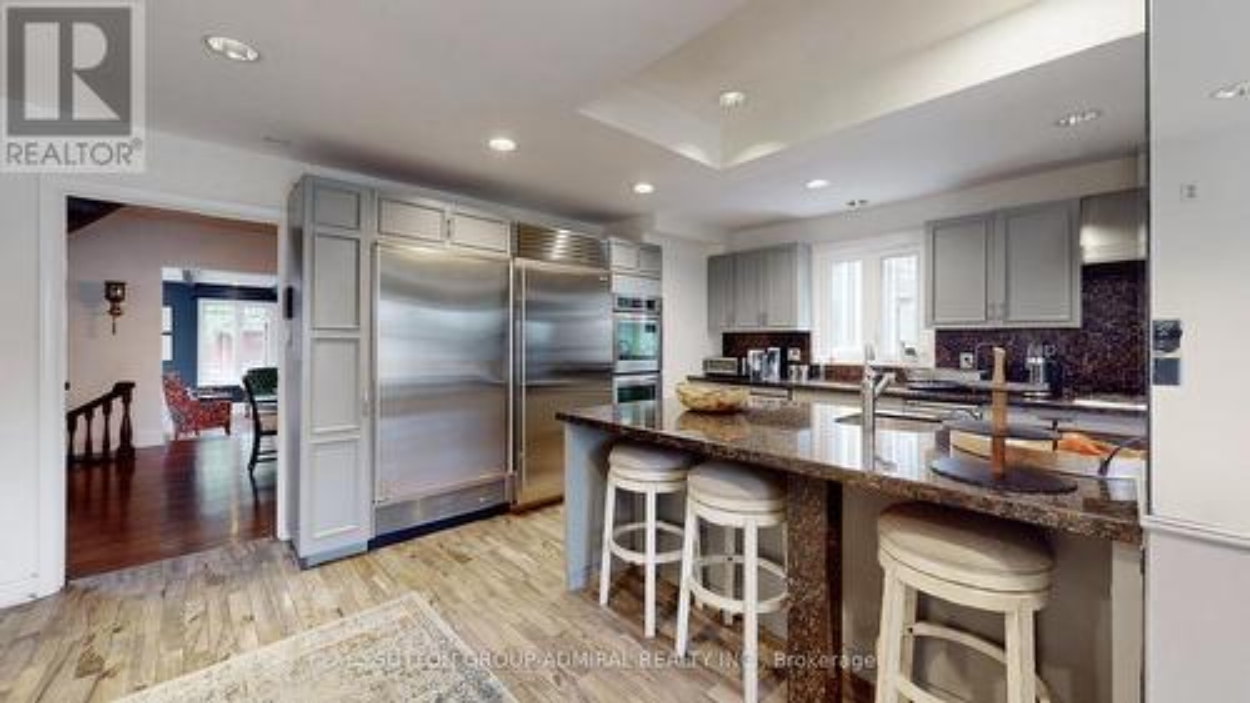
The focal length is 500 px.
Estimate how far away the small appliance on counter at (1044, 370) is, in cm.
337.7
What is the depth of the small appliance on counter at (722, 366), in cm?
496.1
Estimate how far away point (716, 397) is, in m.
2.37
